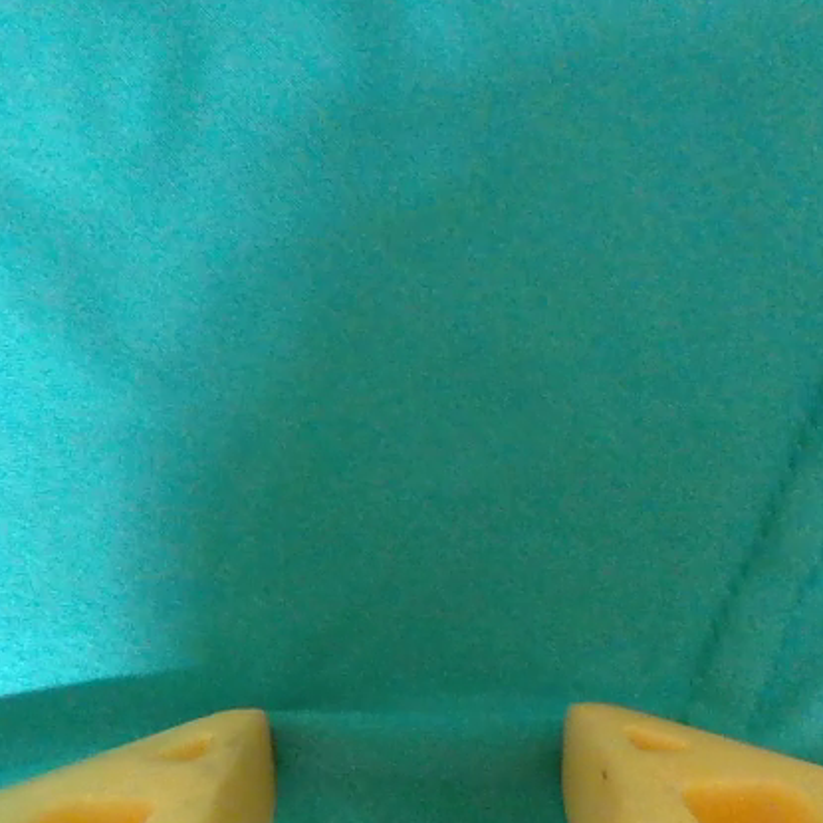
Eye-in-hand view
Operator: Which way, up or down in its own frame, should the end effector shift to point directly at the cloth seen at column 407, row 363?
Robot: up
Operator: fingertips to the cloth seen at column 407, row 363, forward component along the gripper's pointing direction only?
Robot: ~2.0 cm
